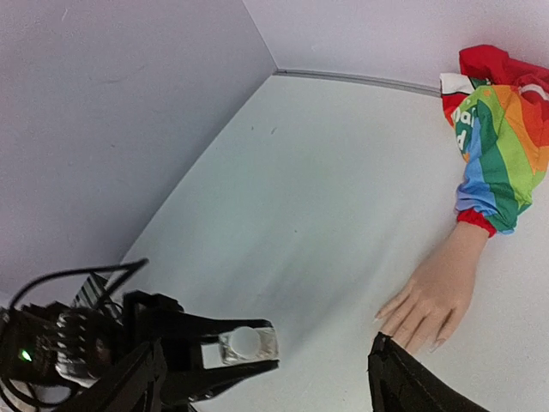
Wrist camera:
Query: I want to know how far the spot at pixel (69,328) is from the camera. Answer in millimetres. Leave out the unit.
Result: 107
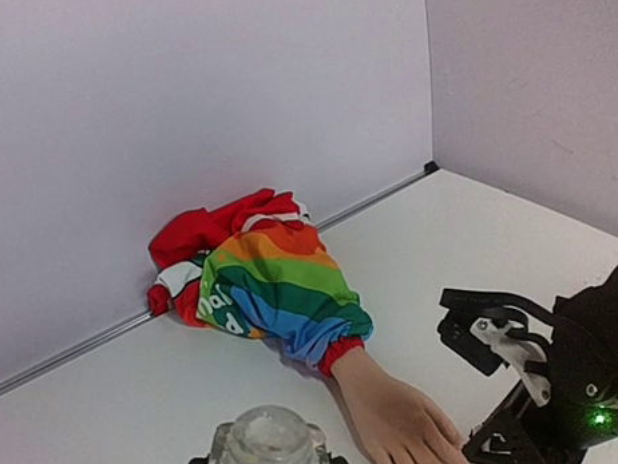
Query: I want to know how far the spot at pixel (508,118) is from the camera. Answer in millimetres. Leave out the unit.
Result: 787
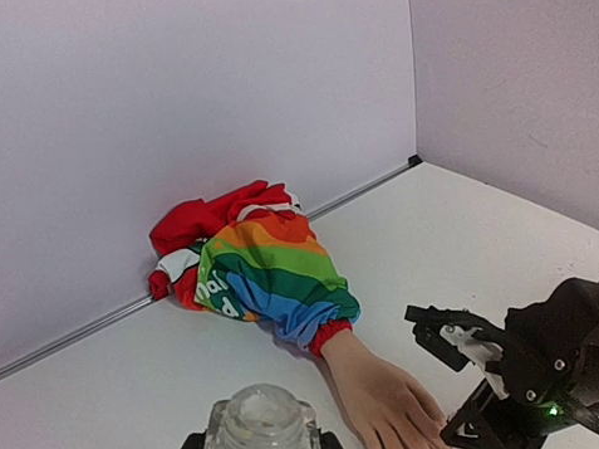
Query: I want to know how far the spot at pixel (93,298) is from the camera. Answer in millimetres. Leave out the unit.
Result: 624
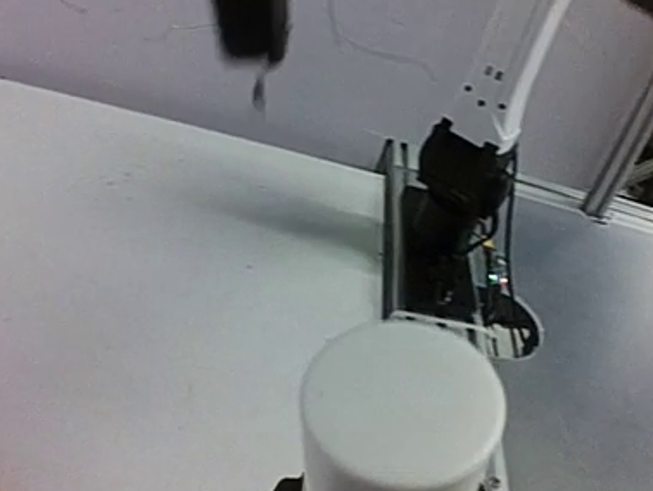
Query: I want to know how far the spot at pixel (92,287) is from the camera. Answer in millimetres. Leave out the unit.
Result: 481
